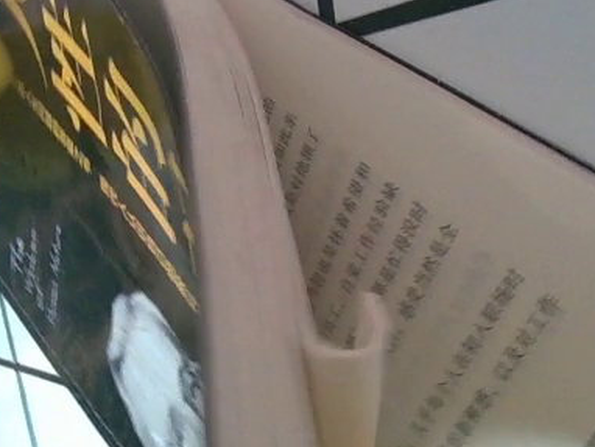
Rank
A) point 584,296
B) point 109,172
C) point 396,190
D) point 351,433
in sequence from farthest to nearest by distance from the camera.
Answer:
point 109,172, point 396,190, point 584,296, point 351,433

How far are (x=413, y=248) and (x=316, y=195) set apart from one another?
25 mm

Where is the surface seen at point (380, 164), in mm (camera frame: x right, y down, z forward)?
(16, -12, 122)

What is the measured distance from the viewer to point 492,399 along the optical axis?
0.373 ft

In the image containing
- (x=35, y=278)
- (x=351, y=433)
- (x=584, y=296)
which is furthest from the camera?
(x=35, y=278)

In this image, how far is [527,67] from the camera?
102mm

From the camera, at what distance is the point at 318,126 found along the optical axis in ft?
0.428

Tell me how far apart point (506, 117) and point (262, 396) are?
0.220ft

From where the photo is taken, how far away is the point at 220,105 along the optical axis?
3.96 inches

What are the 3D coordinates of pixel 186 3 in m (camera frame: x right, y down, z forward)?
(-0.022, -0.043, 0.122)

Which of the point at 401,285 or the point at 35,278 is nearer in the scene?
the point at 401,285

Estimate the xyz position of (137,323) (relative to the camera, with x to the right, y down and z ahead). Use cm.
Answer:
(-4.3, 2.7, 16.5)

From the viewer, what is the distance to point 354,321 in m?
0.130

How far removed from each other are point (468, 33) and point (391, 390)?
7.1cm

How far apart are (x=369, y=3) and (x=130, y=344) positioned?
0.110 metres

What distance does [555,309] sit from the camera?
0.104m

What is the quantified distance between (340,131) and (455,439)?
66mm

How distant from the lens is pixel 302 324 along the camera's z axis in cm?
7.5

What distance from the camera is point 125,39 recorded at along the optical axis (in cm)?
13.2

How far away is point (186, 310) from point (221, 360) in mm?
82

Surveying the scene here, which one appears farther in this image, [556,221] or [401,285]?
[401,285]

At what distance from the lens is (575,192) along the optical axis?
0.326 ft

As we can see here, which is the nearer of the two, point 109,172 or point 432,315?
point 432,315
